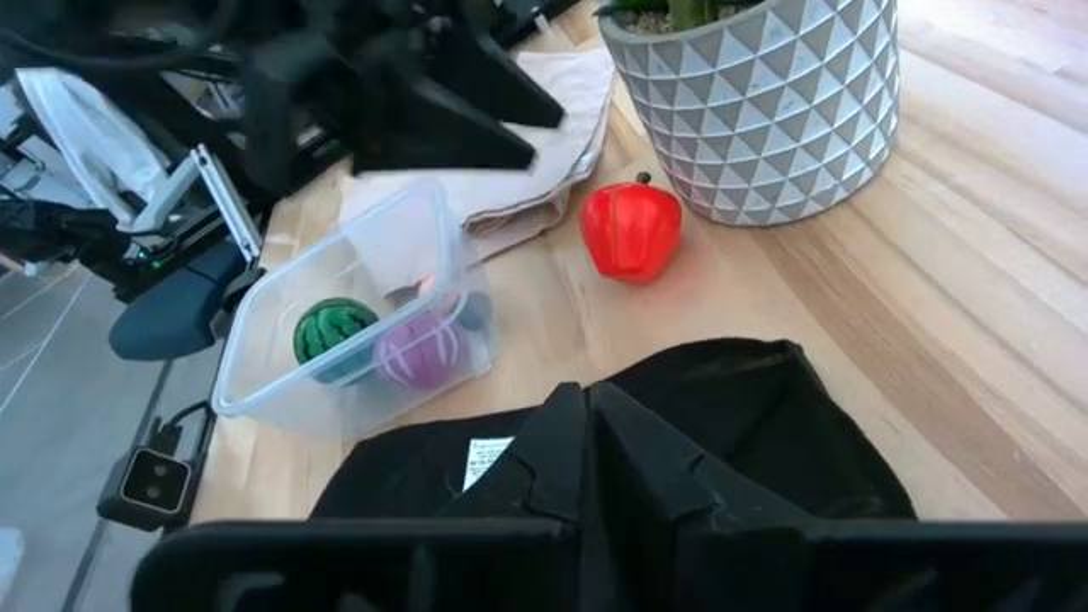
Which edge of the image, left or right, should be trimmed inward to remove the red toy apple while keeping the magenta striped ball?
Right.
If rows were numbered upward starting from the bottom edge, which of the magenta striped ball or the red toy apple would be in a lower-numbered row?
The magenta striped ball.
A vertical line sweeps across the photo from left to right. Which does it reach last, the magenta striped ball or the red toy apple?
The red toy apple.
